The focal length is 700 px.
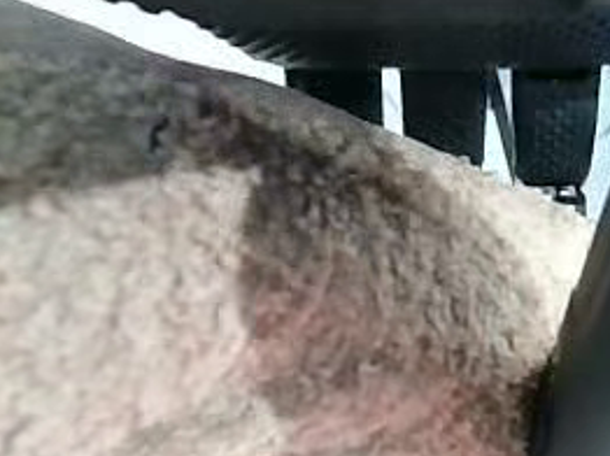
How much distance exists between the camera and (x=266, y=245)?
8.3 cm

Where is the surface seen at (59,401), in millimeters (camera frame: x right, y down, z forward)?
(-25, 19, 82)

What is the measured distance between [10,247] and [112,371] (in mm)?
16

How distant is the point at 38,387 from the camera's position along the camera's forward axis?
0.081 metres

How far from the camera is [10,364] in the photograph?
0.263 ft

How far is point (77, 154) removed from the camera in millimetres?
85

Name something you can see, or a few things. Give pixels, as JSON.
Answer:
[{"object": "fuzzy cloth", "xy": [47, 322]}]

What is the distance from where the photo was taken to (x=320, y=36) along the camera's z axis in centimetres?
7.6

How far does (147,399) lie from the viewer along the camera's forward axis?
86 mm

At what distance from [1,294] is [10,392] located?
0.010 m

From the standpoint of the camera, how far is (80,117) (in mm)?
86

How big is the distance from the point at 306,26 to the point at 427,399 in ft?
0.138

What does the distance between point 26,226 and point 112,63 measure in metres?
0.021

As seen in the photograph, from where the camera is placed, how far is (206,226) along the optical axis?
0.277 ft

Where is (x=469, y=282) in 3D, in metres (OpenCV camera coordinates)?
(0.018, 0.006, 0.077)
